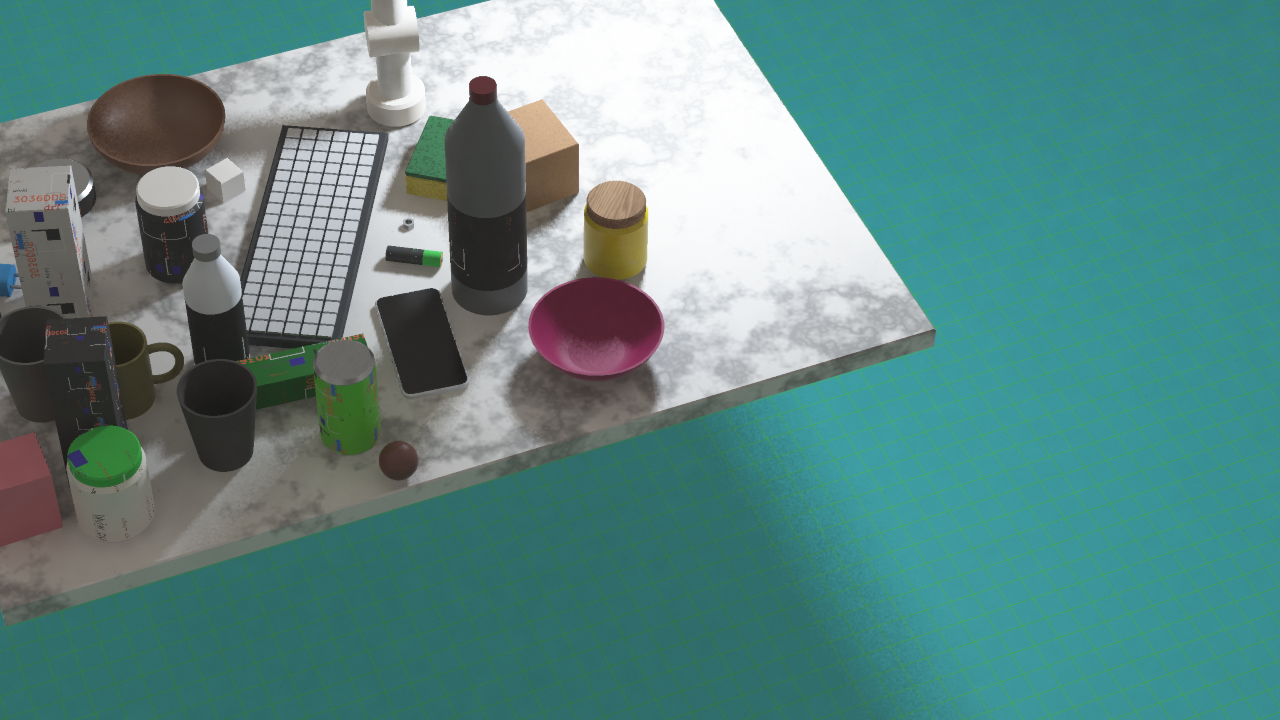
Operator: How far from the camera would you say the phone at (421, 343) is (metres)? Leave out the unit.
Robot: 3.06
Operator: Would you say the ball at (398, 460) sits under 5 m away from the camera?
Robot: yes
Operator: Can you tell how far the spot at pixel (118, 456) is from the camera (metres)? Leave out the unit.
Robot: 2.81
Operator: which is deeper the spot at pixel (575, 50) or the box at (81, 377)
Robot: spot at pixel (575, 50)
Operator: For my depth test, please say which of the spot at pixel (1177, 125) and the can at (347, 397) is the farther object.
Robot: spot at pixel (1177, 125)
